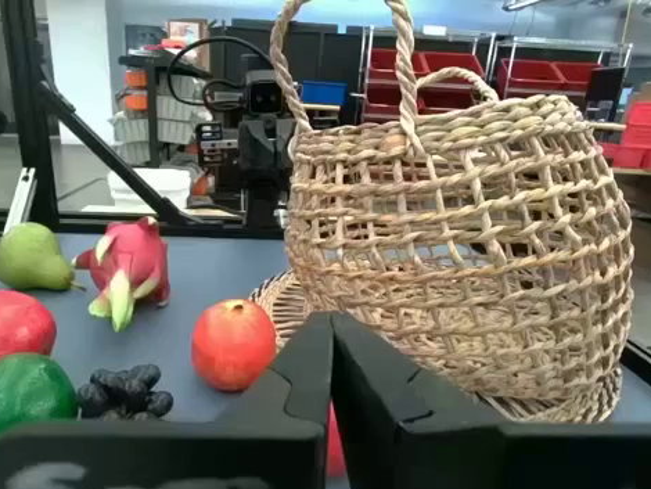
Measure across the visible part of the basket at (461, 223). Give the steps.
True span ≈ 26.0 cm
Opposite edges: (288, 203), (625, 203)
Apparent span = 625 - 288 = 337 px
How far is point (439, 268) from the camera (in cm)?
30.9
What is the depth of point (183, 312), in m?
0.499
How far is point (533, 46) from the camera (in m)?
4.178
